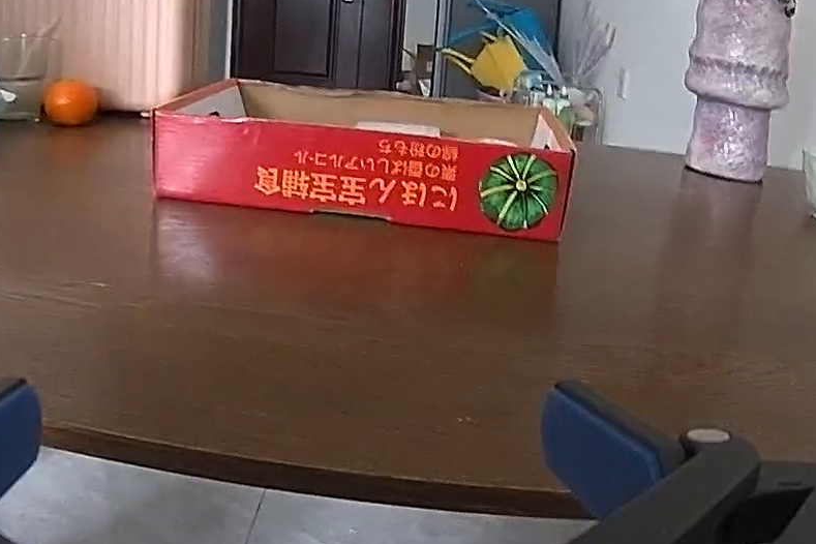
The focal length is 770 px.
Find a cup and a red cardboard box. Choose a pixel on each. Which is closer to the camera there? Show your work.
Cup: pixel (24, 58), depth ≈ 88.2 cm
Red cardboard box: pixel (271, 146), depth ≈ 56.5 cm
Compare the depths: 56.5 < 88.2
Closer to the camera: red cardboard box
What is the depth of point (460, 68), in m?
3.246
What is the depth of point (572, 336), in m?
0.389
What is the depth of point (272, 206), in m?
0.579
